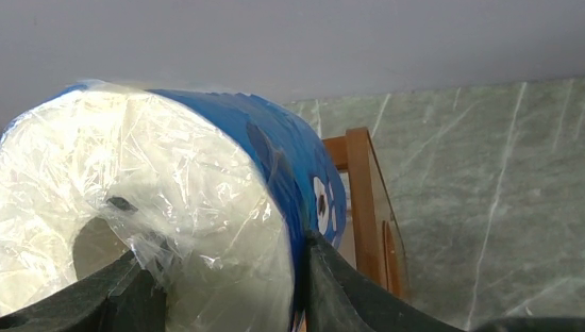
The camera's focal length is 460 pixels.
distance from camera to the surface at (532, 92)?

0.541 meters

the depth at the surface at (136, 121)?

0.123 meters

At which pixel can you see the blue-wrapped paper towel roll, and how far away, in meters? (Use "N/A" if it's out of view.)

(157, 176), 0.122 meters

